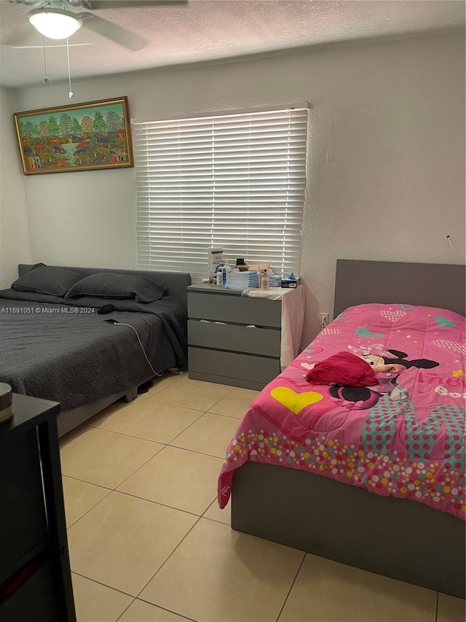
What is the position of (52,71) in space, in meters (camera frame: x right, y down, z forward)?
(-1.45, -1.92, 3.55)

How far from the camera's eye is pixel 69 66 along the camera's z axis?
3387 millimetres

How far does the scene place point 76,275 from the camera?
3.99 metres

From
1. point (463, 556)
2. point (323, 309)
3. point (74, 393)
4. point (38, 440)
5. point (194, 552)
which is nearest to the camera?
point (38, 440)

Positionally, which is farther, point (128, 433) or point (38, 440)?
point (128, 433)

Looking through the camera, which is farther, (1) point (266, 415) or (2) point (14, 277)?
(2) point (14, 277)

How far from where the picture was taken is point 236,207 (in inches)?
139

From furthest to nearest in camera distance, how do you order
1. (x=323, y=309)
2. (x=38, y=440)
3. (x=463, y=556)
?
(x=323, y=309) → (x=463, y=556) → (x=38, y=440)

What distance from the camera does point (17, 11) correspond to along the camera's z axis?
7.81ft

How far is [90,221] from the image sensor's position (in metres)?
4.08

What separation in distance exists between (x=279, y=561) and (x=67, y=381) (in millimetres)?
1472

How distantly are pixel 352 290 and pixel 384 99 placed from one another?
1.30 meters

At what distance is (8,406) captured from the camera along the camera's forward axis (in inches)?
36.2

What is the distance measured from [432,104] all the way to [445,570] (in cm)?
264

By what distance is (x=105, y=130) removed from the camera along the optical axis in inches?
149

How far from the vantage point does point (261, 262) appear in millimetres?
3527

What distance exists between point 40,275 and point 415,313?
3133mm

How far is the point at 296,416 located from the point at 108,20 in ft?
7.86

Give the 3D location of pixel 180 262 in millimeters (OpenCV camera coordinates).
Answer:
(-452, -417, 3832)

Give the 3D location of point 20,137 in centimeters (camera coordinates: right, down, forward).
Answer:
(-200, -163, 416)

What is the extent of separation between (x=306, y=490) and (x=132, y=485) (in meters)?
0.91

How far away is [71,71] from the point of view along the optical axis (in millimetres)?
3508

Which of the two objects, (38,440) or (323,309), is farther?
(323,309)
